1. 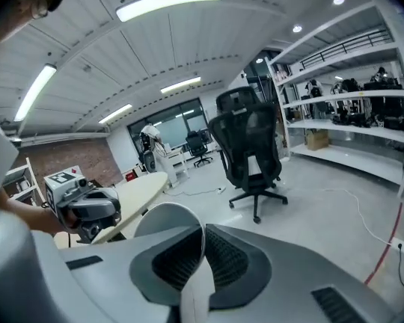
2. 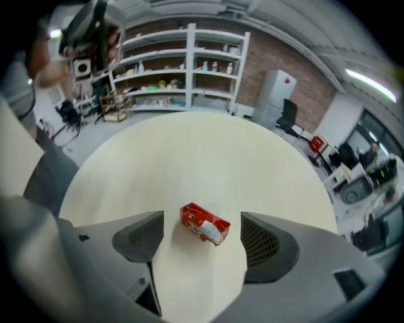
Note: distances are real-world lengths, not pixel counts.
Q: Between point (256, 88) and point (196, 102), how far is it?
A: 1.72 meters.
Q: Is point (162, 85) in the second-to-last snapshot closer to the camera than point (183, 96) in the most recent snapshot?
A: Nope.
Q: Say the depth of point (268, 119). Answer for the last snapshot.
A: 2.09 meters.
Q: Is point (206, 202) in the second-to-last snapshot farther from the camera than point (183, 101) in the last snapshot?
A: Nope.
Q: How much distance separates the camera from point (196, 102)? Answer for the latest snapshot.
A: 2.38 meters.
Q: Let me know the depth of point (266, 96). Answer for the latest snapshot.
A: 1.79 meters.
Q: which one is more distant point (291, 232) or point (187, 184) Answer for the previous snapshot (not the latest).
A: Point (187, 184).
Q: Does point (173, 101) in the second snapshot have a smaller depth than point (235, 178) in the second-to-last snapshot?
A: Nope.
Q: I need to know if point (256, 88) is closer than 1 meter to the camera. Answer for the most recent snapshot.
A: Nope.
